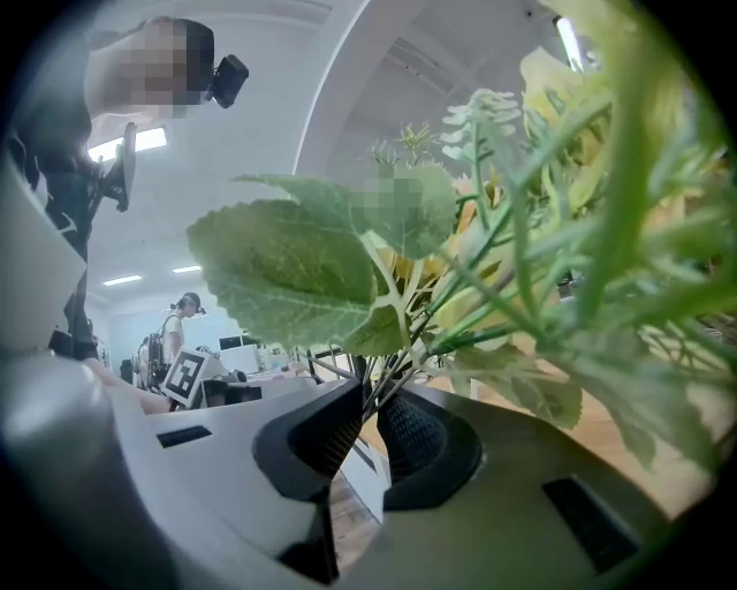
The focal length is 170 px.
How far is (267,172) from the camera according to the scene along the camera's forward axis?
44.34 inches
